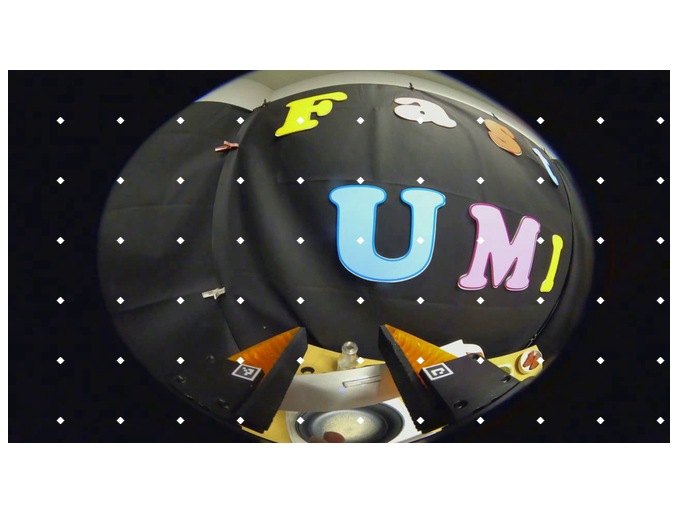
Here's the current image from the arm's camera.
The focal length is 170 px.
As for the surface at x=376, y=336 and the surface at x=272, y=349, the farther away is the surface at x=376, y=336.
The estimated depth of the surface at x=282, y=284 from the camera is 54.3 cm.
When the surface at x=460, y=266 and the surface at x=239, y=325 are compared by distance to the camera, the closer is the surface at x=460, y=266.
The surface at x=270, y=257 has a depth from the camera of 53.3 cm.
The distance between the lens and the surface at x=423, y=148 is 33.9 cm.
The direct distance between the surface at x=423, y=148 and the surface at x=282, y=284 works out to 68.5 cm.
